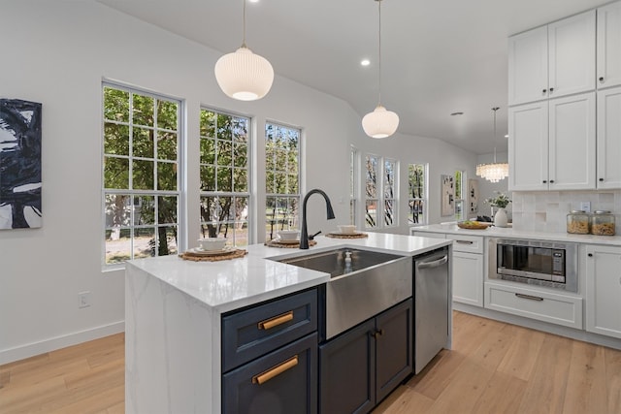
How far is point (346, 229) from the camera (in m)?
2.592
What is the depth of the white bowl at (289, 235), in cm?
218.2
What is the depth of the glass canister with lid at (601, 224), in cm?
292.8
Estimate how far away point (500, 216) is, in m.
3.723
